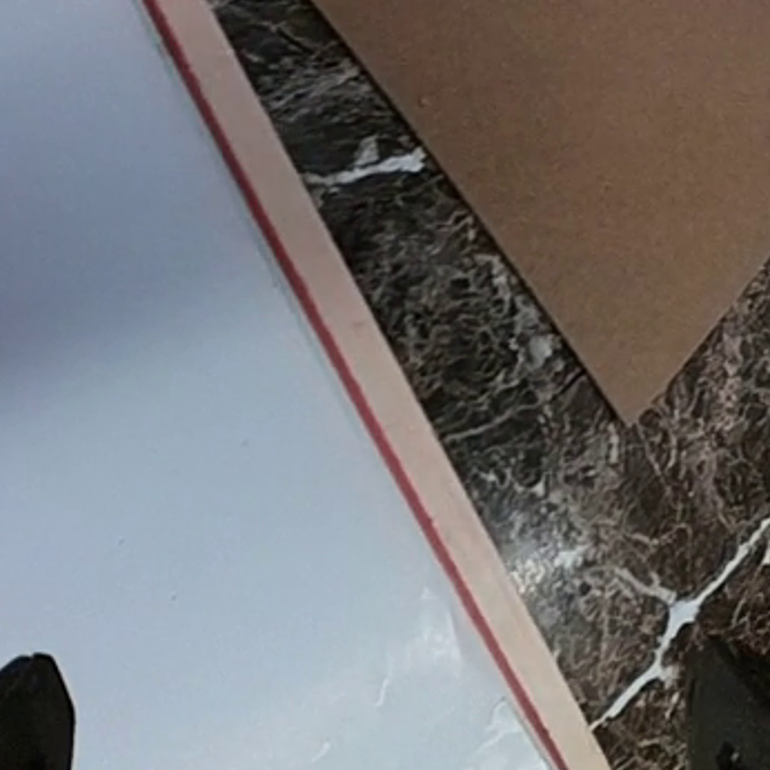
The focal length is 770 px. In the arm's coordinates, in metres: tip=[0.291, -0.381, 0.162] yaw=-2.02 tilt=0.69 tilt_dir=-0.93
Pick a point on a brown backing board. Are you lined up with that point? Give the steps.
Brown backing board: pixel (588, 16)
Spot straight below the gripper: (214, 555)
Error right in the picture ≈ 0.157 m
Error up in the picture ≈ 0.213 m
Picture right, in the arm's axes = (cos(yaw), sin(yaw)) = (cos(-2.02), sin(-2.02)) = (-0.434, -0.901)
Picture up, in the arm's axes = (-sin(yaw), cos(yaw)) = (0.901, -0.434)
Move = error right * picture right + error up * picture up = 0.157 * (-0.434, -0.901) + 0.213 * (0.901, -0.434) = (0.124, -0.234) m
Target = tip + move = (0.291, -0.381) + (0.124, -0.234) = (0.415, -0.615) m
Length of the move = sqrt(0.124^2 + (-0.234)^2) = 0.265 m
Lined up (within 0.02 m)? 0.265 >= 0.02, so no
